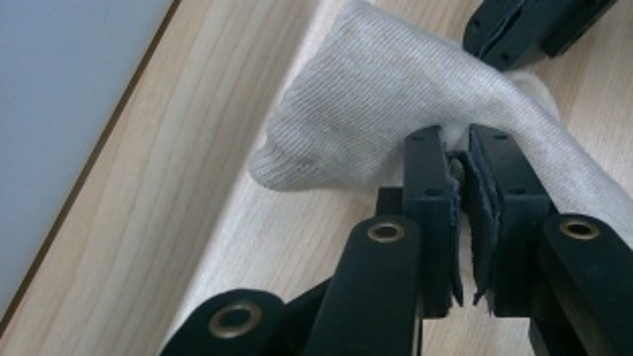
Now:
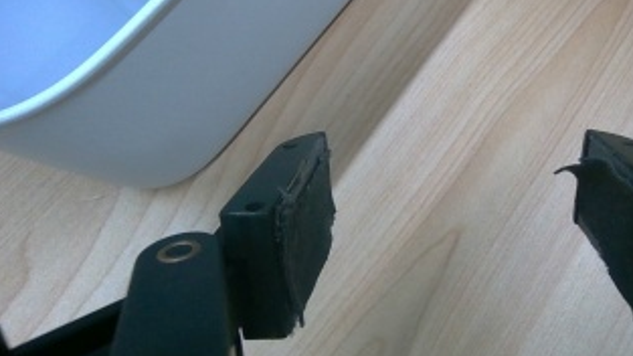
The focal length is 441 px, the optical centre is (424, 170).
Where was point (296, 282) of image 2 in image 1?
on the gripper
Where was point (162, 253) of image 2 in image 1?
on the gripper
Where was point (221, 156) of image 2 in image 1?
out of view
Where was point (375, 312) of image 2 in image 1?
out of view
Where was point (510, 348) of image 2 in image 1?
out of view
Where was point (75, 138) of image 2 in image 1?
out of view
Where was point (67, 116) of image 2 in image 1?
out of view
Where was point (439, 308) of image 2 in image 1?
out of view
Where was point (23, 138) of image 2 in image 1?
out of view
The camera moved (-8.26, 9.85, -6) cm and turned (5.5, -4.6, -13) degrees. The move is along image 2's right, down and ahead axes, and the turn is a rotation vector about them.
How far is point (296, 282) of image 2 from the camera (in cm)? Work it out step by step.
Same point in image 1: it moves with the camera, so can't triangulate
Depth by eye ≈ 8.2 cm
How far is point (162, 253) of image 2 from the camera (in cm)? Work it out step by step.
Same point in image 1: it moves with the camera, so can't triangulate
Depth by eye ≈ 7.3 cm
